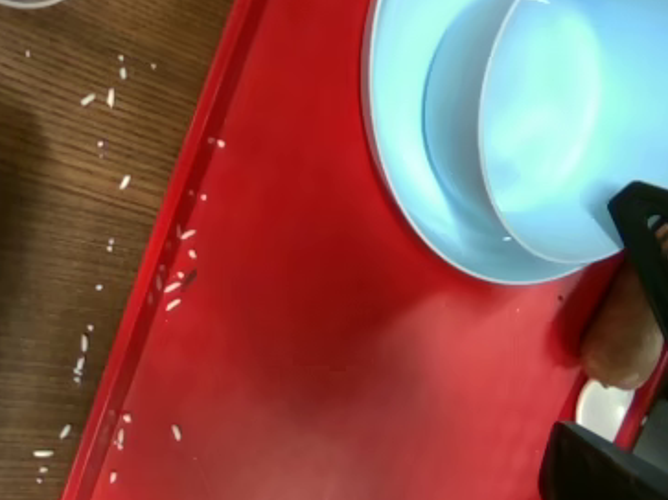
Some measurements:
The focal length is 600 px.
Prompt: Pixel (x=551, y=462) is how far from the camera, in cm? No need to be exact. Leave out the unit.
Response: 10

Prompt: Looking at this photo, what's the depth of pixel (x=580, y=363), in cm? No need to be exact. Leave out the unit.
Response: 34

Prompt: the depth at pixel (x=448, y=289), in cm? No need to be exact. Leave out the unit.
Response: 28

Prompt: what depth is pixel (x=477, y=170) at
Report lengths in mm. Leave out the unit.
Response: 234

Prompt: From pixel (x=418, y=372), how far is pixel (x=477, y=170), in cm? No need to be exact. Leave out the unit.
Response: 10

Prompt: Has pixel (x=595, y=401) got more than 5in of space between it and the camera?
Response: Yep.

